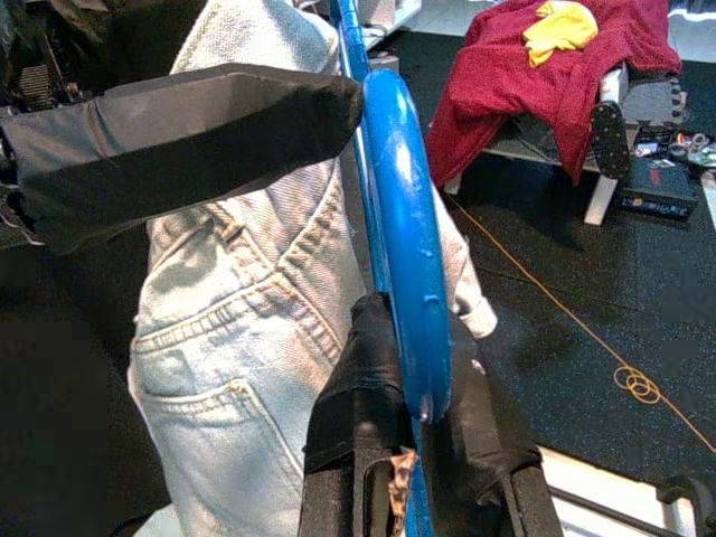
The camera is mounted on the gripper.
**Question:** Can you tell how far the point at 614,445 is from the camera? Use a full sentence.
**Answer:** The camera is separated from the point at 614,445 by 87.7 centimeters.

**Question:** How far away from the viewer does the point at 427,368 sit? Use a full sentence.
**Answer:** The distance between the lens and the point at 427,368 is 6.2 centimeters.

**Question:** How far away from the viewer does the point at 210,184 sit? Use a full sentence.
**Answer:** The scene depth at the point at 210,184 is 10.7 centimeters.

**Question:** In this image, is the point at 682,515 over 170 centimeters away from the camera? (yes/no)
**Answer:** no

